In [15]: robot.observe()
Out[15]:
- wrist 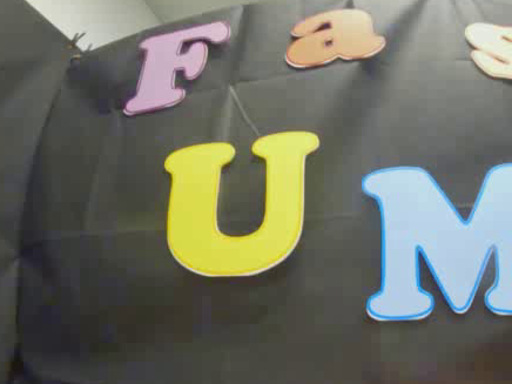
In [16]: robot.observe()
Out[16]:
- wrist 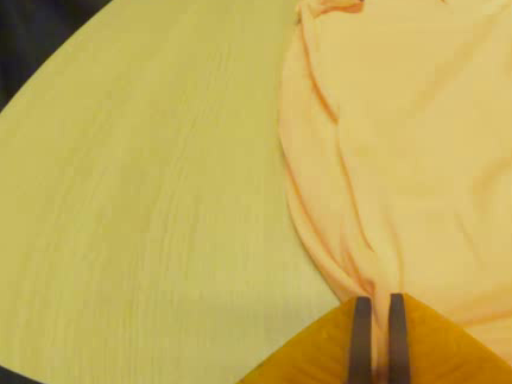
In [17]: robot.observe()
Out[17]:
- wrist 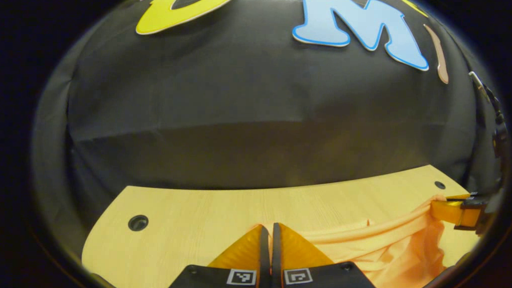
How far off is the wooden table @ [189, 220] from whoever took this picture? roughly 27.0 cm
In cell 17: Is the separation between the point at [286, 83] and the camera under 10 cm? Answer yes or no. no
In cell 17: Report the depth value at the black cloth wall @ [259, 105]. roughly 29.9 cm
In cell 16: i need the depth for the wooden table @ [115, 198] roughly 25.0 cm
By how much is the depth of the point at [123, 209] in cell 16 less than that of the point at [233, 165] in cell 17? 10.5 cm
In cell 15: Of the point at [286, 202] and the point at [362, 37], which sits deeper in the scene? the point at [362, 37]
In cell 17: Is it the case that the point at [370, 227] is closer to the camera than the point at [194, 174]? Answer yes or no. yes
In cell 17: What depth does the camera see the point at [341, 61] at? roughly 24.9 cm
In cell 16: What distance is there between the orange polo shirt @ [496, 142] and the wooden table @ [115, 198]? roughly 25.3 cm
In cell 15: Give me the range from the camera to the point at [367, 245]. roughly 72.4 cm
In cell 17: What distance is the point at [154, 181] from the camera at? roughly 37.8 cm
